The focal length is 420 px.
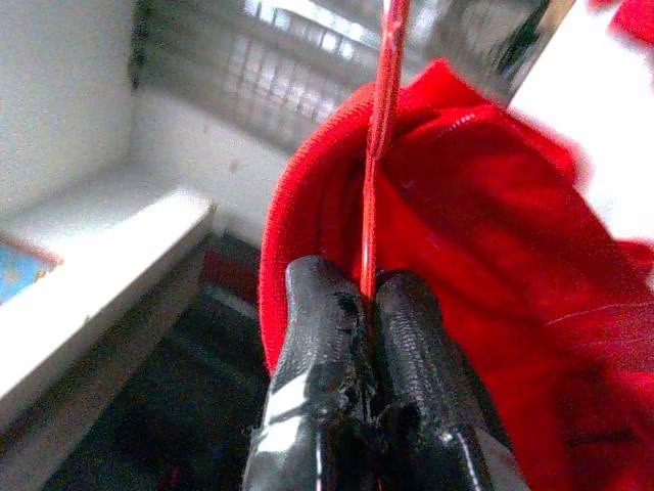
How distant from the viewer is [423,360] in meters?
0.06

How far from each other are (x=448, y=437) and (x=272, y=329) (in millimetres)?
71

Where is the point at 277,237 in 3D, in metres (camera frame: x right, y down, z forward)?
(-0.014, 0.000, 0.113)

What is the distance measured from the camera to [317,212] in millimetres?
115

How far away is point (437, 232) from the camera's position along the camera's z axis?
0.437ft

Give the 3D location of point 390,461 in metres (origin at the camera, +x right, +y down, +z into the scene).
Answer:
(0.009, 0.032, 0.059)

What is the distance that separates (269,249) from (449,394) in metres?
0.07

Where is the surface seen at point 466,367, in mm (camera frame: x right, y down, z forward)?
(22, 20, 65)

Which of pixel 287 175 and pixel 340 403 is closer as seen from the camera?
pixel 340 403

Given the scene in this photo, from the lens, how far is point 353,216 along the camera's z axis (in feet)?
0.39

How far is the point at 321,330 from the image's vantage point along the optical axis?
0.215 feet

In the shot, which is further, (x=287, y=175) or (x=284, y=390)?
(x=287, y=175)

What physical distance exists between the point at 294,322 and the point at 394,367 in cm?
1.8

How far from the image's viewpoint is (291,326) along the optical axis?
0.230 feet

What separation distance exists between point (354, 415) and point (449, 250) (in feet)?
0.29

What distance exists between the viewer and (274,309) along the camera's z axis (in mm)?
116

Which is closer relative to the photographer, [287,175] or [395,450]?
[395,450]

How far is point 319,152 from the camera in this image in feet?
0.34

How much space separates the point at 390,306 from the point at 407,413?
2.1cm

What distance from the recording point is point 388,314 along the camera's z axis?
7.3 centimetres
